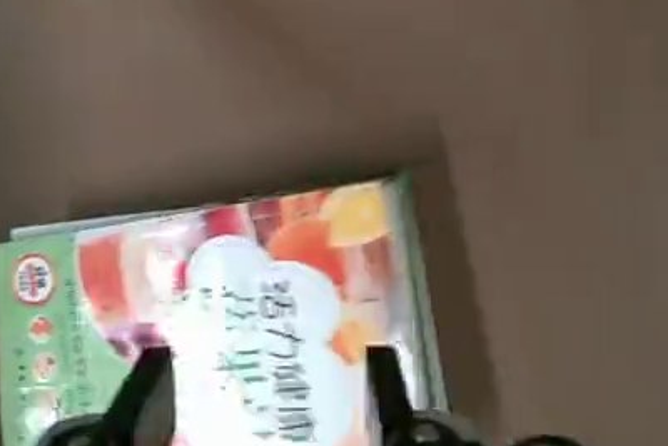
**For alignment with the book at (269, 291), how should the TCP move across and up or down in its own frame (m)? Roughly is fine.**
left 0.01, then down 0.05

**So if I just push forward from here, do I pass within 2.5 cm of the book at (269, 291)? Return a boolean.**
false

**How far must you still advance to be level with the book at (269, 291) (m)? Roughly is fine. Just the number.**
0.19

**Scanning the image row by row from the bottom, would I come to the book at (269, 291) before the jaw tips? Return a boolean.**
false

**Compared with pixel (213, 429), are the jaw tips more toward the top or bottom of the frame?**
top

